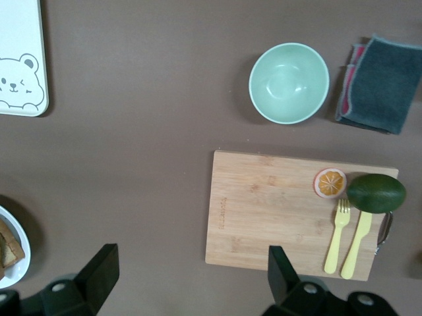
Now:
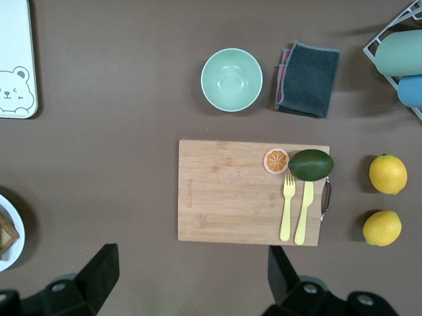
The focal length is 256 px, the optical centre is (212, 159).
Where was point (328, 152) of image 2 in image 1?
[395, 176]
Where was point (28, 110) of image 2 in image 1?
[37, 106]
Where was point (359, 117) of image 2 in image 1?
out of view
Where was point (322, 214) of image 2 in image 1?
[378, 247]
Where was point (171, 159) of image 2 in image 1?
[203, 172]
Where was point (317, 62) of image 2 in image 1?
[398, 64]
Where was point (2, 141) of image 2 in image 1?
[9, 141]
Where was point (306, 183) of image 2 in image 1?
[363, 211]
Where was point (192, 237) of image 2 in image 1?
[221, 262]
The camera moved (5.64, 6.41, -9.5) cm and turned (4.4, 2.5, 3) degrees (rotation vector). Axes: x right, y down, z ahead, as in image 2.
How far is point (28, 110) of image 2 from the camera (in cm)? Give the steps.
In image 1: (37, 106)
Lens distortion: small
With the camera's turn undone = (37, 106) rotated by (-4.4, -2.5, -3) degrees = (20, 135)
Parallax in y = 135 − 110 = 25 px
Pixels from centre = 135 − 159 = -24 px
Depth = (focal length × move down − pixels from centre × move ahead) ÷ parallax = (256 × 6.41 − (-24) × (-9.5)) ÷ 25 = (1640.96 − 228) ÷ 25 = 1412.96 ÷ 25 = 56.5 cm
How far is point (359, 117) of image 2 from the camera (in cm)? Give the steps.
In image 1: out of view, so can't triangulate
Depth ≈ 55.4 cm
